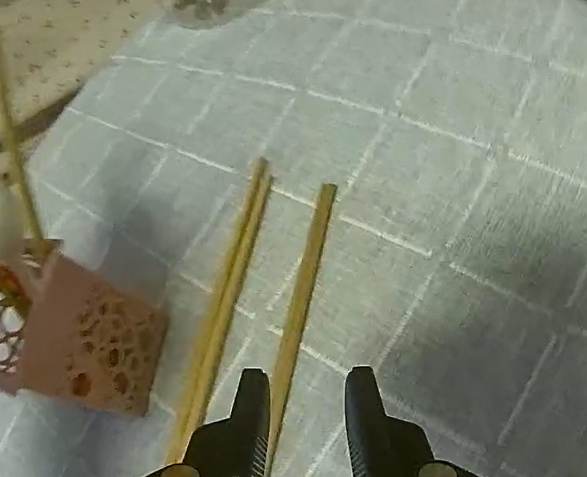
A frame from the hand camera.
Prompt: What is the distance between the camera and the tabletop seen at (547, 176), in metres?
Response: 0.236 m.

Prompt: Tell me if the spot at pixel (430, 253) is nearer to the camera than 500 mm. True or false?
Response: True.

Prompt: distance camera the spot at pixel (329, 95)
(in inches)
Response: 12.4 in.

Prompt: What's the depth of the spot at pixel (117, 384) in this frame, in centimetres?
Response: 25.3 cm.

